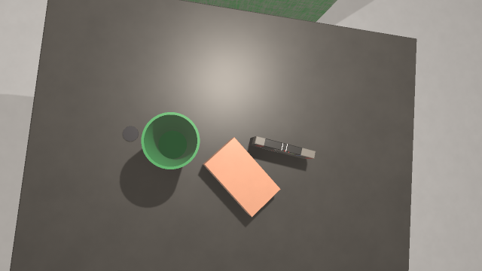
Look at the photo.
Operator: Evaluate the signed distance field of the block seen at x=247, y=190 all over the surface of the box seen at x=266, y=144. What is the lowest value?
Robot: Around 0.6 inches
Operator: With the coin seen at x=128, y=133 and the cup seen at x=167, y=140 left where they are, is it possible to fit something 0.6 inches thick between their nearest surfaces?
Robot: Yes
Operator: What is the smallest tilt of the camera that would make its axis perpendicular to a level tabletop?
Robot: Around 11°
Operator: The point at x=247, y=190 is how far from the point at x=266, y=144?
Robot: Around 2.8 inches
